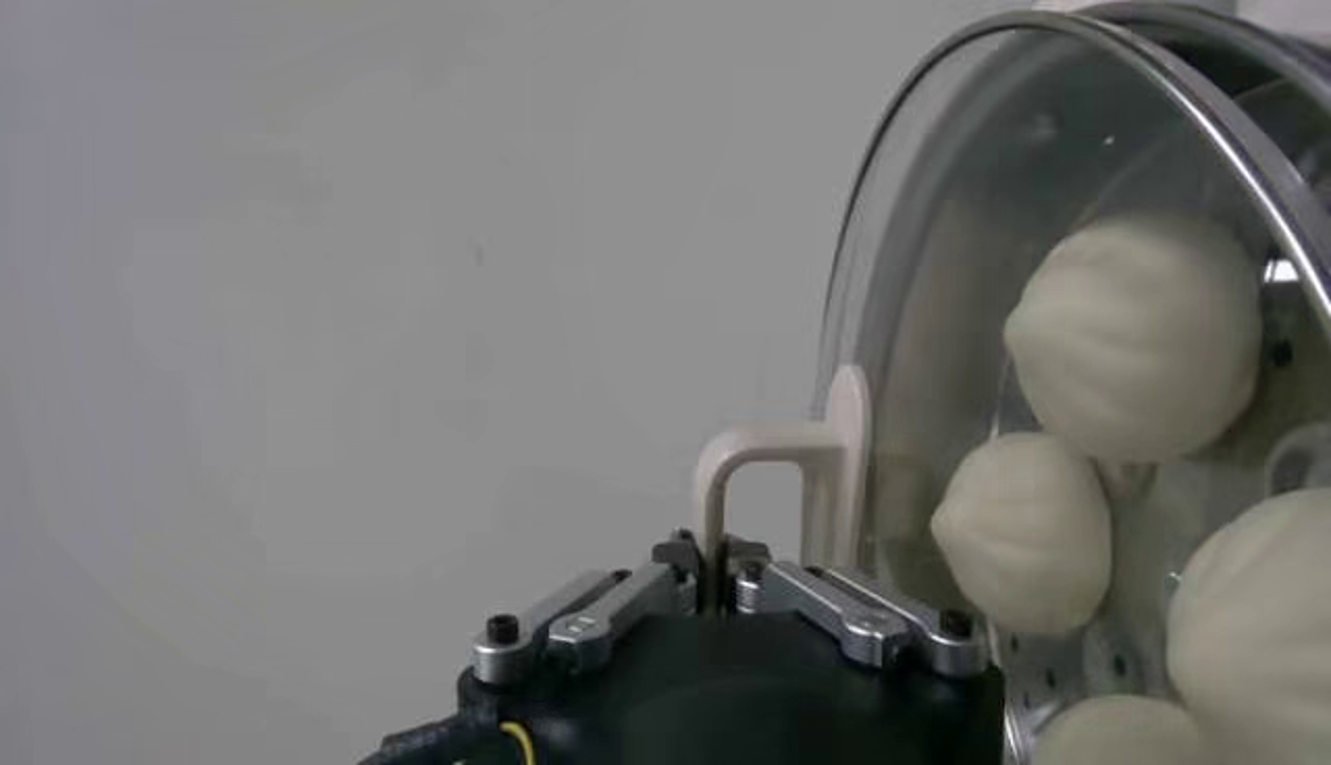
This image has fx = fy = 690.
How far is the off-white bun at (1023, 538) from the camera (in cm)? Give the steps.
Actual size ≈ 6.1 cm
Endpoints: (953, 574), (1104, 499)
Size in the image = √((1104 - 953)² + (574 - 499)²) = 169 px
Depth = focal length · actual size / size in the image = 690 · 6.1 / 169 = 24.9 cm
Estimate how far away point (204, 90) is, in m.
0.507
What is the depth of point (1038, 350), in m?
0.206
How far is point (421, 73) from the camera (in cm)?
50.3
